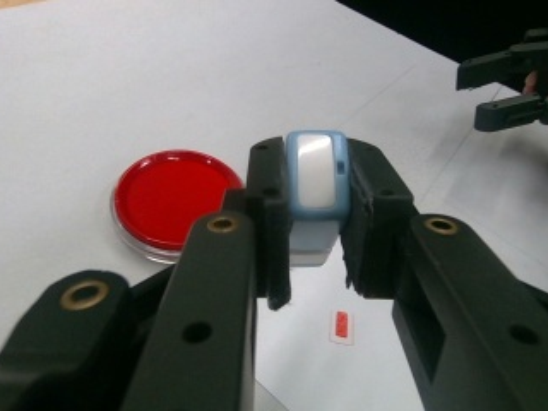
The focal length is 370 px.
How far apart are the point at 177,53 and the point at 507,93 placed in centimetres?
37.1

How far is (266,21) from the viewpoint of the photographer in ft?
1.412

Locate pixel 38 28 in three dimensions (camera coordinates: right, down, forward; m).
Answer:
(-0.208, -0.157, 0.330)

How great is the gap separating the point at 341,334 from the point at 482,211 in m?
0.169

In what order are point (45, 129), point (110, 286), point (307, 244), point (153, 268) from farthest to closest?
1. point (45, 129)
2. point (153, 268)
3. point (307, 244)
4. point (110, 286)

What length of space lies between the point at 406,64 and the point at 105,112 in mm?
331

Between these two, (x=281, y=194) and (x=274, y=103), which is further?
(x=274, y=103)

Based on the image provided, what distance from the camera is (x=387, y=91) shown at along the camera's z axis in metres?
0.379

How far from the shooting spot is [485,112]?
258mm

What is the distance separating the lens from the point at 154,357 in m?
0.049

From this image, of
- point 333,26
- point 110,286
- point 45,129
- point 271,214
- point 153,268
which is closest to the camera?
point 110,286

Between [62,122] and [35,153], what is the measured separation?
34 millimetres

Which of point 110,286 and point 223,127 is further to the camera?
point 223,127

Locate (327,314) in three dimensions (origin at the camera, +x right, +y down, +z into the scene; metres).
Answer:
(0.030, 0.061, 0.206)

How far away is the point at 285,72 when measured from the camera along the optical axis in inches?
14.40

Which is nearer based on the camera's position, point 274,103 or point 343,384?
point 343,384

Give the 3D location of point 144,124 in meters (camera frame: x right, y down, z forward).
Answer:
(-0.095, -0.060, 0.277)

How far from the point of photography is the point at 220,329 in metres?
0.054

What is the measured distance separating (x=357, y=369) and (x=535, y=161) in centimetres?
29.5

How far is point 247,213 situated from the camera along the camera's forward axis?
0.088 metres

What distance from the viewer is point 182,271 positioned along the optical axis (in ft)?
0.215

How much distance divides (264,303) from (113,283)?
0.481 feet

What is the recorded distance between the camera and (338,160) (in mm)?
102
